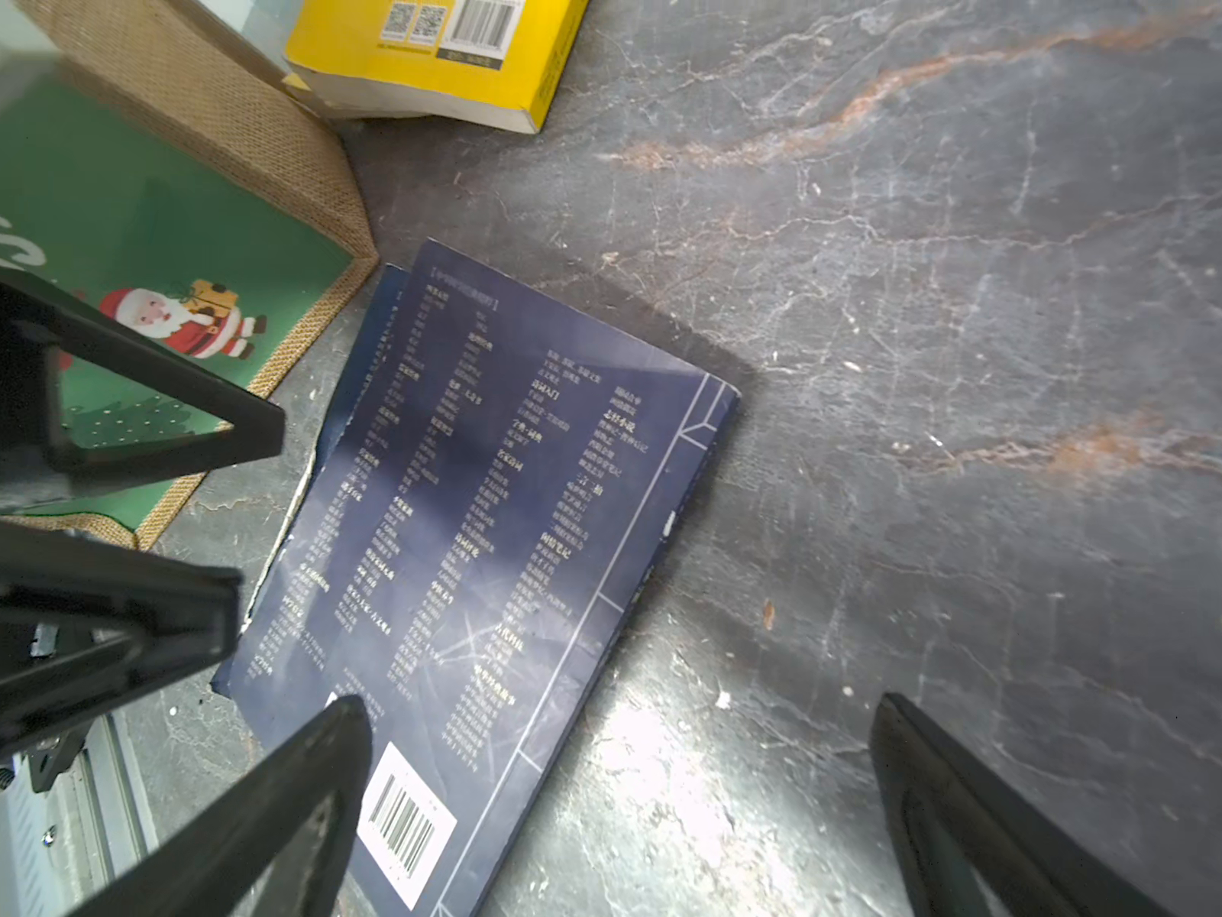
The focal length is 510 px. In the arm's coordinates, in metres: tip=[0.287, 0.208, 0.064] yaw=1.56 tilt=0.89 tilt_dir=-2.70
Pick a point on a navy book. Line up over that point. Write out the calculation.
Navy book: at (494, 498)
Going straight down, the gripper lands at: (719, 699)
Gap right in the image ~ -0.067 m
Gap up in the image ~ 0.054 m
Image right, in the arm's axes = (cos(yaw), sin(yaw)) = (cos(1.56), sin(1.56)) = (0.011, 1.000)
Image up, in the arm's axes = (-sin(yaw), cos(yaw)) = (-1.000, 0.011)
Move = gap right * image right + gap up * image up = -0.067 * (0.011, 1.000) + 0.054 * (-1.000, 0.011) = (-0.055, -0.066) m
Target = tip + move = (0.287, 0.208) + (-0.055, -0.066) = (0.232, 0.142) m
Length of the move = sqrt((-0.055)**2 + (-0.066)**2) = 0.086 m
Lined up already (within 0.02 m)? 0.086 >= 0.02, so no
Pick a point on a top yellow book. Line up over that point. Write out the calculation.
Top yellow book: at (387, 59)
Going straight down, the gripper lands at: (719, 699)
Gap right in the image ~ -0.129 m
Gap up in the image ~ 0.247 m
Image right, in the arm's axes = (cos(yaw), sin(yaw)) = (cos(1.56), sin(1.56)) = (0.011, 1.000)
Image up, in the arm's axes = (-sin(yaw), cos(yaw)) = (-1.000, 0.011)
Move = gap right * image right + gap up * image up = -0.129 * (0.011, 1.000) + 0.247 * (-1.000, 0.011) = (-0.248, -0.126) m
Target = tip + move = (0.287, 0.208) + (-0.248, -0.126) = (0.039, 0.082) m
Length of the move = sqrt((-0.248)**2 + (-0.126)**2) = 0.278 m
Lined up already (within 0.02 m)? 0.278 >= 0.02, so no
